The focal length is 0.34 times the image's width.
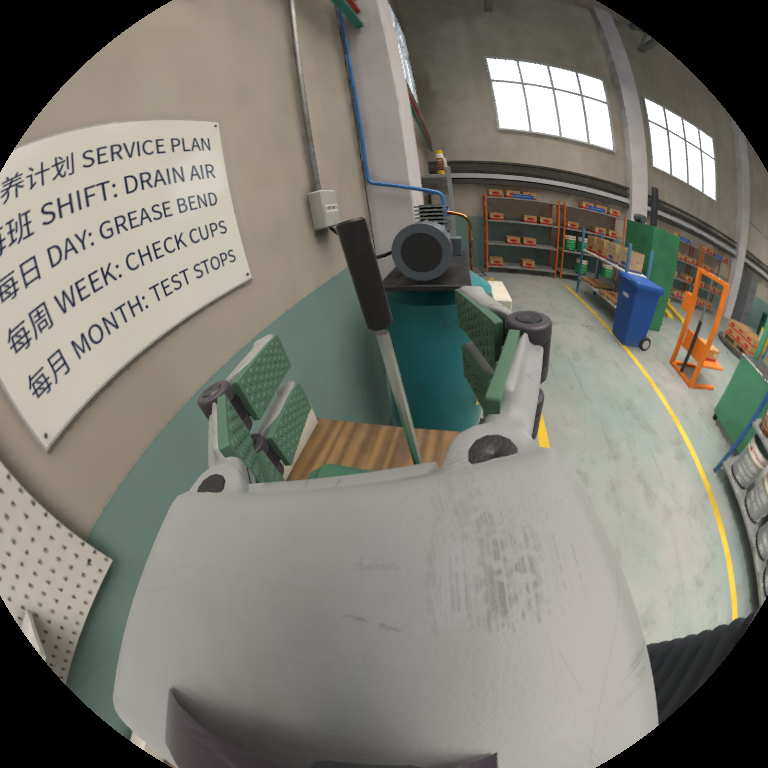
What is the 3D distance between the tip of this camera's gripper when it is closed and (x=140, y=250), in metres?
0.469

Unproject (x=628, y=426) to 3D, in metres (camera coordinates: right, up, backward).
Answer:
(2.007, -0.349, -1.491)

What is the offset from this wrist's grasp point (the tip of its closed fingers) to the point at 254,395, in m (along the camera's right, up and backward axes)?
(-0.048, -0.015, 0.029)

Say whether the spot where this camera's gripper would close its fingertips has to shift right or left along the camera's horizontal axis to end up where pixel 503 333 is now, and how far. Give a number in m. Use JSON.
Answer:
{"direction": "right", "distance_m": 0.048}

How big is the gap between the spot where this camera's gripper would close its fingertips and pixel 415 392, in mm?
1019

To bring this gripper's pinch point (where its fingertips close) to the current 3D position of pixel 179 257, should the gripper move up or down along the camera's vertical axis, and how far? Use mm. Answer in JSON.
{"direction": "up", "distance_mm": 223}

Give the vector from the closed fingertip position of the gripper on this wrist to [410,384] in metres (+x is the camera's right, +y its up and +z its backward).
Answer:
(0.118, -0.013, -0.995)

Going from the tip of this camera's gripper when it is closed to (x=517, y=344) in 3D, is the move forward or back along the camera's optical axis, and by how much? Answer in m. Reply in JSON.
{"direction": "back", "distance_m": 0.063}

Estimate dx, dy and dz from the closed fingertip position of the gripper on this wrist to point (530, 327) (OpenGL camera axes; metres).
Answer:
(0.048, 0.006, 0.060)

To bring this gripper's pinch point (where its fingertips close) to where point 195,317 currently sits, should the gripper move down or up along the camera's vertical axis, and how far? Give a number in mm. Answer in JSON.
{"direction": "up", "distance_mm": 120}

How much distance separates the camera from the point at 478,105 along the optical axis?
299.5cm

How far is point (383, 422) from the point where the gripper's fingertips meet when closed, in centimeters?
168.8

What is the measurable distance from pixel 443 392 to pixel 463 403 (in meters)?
0.133

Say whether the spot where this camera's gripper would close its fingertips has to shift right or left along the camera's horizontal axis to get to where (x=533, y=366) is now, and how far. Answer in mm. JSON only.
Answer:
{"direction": "right", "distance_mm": 45}

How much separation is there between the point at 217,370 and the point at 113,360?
24.3 centimetres

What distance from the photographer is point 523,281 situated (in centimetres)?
439.6

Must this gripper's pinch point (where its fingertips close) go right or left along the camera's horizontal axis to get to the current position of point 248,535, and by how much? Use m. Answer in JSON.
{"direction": "left", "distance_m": 0.016}

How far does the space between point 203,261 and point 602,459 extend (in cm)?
225.6

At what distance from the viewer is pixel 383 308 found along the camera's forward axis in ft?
0.656

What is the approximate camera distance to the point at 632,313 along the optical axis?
2050mm
